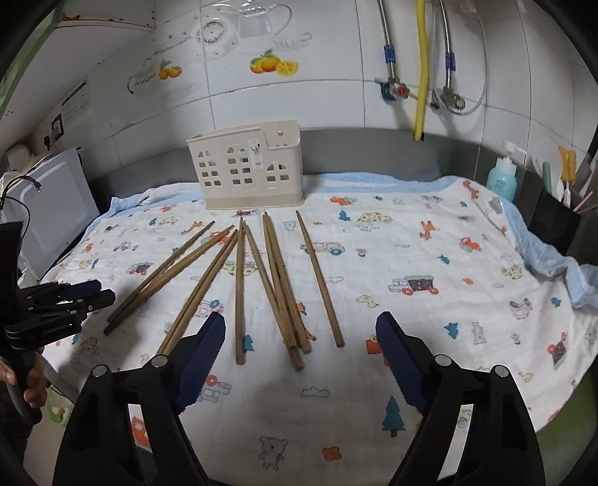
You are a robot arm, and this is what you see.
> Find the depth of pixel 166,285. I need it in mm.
About 264 mm.
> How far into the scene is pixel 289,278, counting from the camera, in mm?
Approximately 258 mm.
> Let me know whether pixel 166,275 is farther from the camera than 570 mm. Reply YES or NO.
NO
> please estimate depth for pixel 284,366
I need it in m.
0.176 m, roughly.
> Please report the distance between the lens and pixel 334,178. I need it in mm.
Roughly 465 mm.
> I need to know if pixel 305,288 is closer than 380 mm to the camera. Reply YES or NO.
YES
